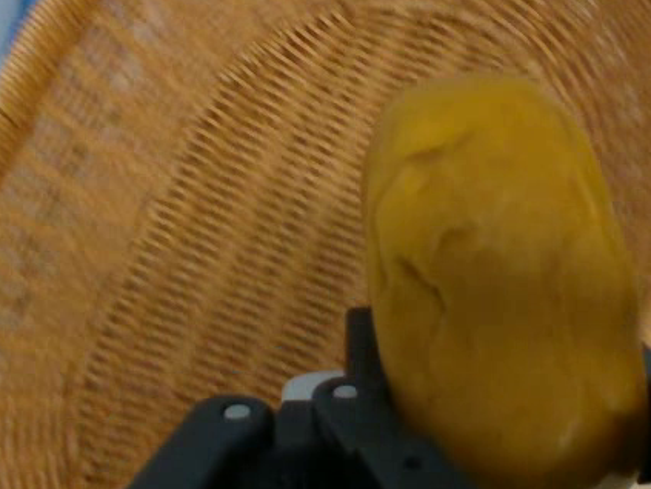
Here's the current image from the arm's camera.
Along the camera's viewing axis, the point at (x=371, y=76) is 40.6 cm out.
The distance from the point at (x=199, y=359) to the point at (x=319, y=395) is 24.6 cm.
Measured from the camera, the point at (x=80, y=269) is 40.2 cm away.
